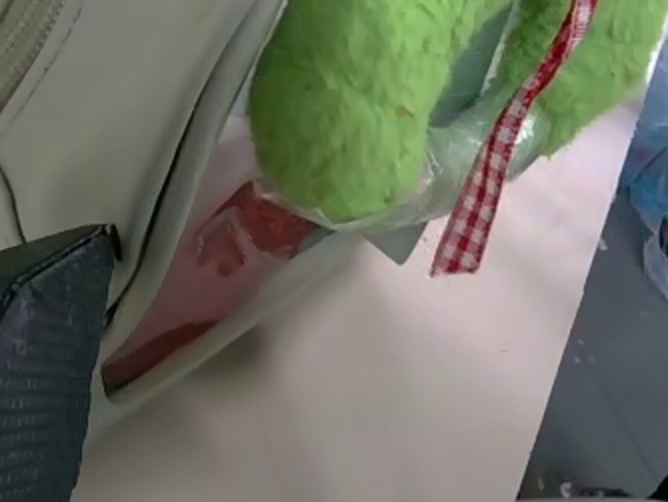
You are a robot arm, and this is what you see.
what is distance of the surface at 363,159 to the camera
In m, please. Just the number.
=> 0.102
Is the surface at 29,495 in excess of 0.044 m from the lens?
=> yep
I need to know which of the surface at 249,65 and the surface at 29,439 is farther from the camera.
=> surface at 249,65
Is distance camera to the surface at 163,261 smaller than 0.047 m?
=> nope
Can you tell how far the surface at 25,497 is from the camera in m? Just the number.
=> 0.073
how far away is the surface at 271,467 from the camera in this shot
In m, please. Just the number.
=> 0.199
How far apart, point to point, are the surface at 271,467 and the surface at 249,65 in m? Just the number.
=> 0.129
